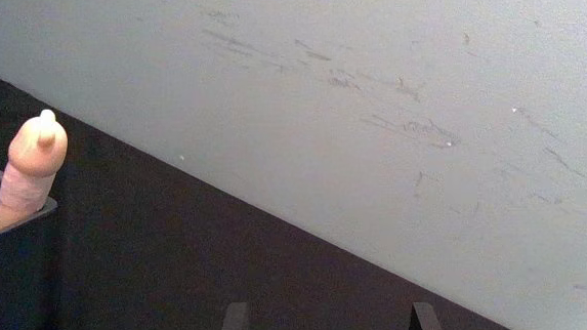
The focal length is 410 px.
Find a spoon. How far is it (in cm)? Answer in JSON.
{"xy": [33, 173], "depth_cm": 14.1}
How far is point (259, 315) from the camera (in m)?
0.320
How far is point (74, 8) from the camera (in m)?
0.442
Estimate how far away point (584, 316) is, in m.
0.409
